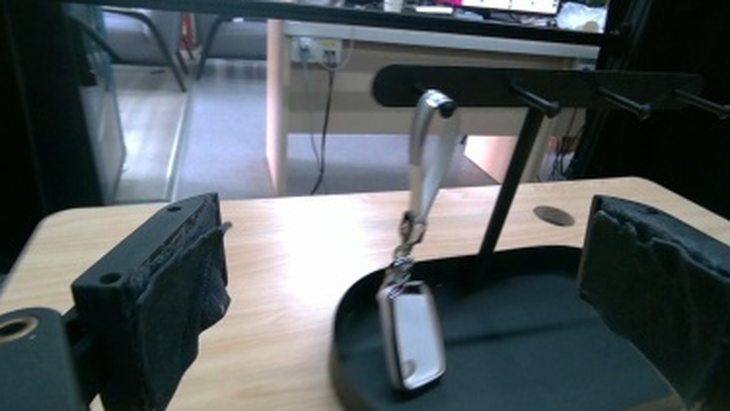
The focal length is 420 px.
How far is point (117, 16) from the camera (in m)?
2.717
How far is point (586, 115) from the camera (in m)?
1.552
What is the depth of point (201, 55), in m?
3.375
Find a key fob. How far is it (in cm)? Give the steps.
Position in the image: (413, 337)
Edge pixels: (405, 282), (420, 388)
Apparent size = √((420 − 405)² + (388 − 282)²) = 107 px
Physical size ≈ 6.7 cm
Depth = focal length × physical size / apparent size = 420 × 6.7 / 107 = 26.3 cm
